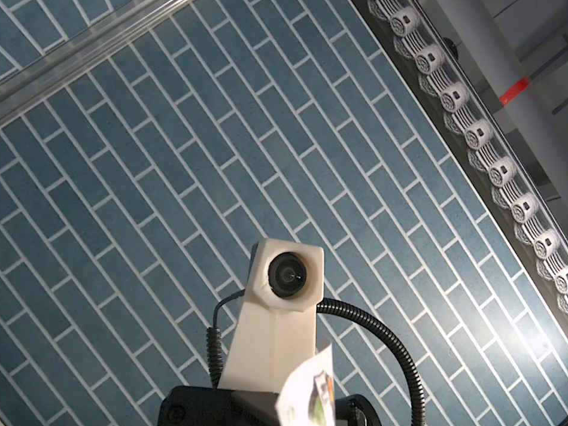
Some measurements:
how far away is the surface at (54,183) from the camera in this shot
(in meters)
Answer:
0.64
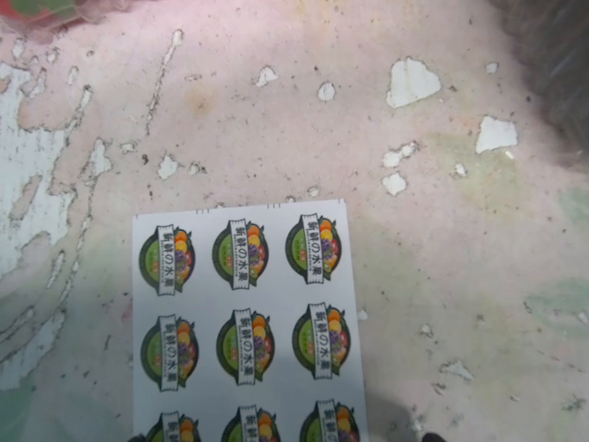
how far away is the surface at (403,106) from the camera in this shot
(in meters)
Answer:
0.12
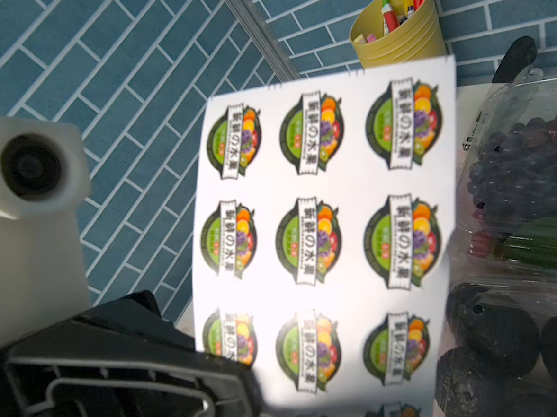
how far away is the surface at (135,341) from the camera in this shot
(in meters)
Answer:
0.10
